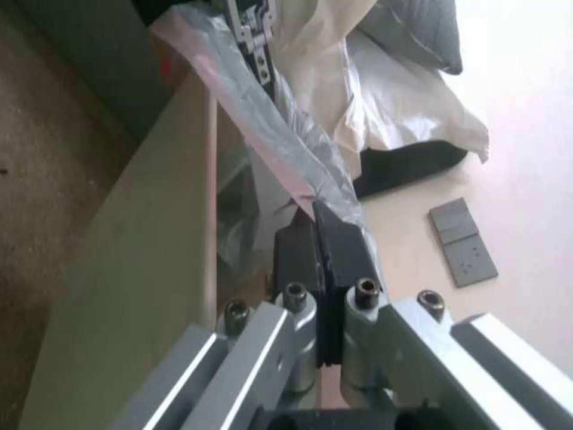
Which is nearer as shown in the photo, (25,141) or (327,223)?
(327,223)

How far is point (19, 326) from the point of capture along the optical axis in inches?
16.19

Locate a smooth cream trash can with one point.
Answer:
(137,251)

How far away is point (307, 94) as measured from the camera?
1.447ft

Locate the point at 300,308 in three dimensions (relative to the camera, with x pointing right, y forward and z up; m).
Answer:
(0.004, 0.094, -0.023)

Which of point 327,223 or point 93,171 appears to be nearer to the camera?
point 327,223

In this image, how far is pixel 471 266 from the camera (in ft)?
1.492

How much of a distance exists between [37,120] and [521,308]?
2.596 feet

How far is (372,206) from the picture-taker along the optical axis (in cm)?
57.6

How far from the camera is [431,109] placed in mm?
503

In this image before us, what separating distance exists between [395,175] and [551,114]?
0.882 feet

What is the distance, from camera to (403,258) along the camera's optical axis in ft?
1.653

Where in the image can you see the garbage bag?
(280, 143)

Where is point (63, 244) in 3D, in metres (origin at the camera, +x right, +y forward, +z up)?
(-0.387, 0.495, -0.038)

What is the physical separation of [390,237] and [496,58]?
37.4 centimetres

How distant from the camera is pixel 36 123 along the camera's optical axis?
0.483 meters

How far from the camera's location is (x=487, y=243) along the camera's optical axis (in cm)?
46.1

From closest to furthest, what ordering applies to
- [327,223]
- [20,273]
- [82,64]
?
[327,223]
[20,273]
[82,64]

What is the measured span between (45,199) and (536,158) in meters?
0.826
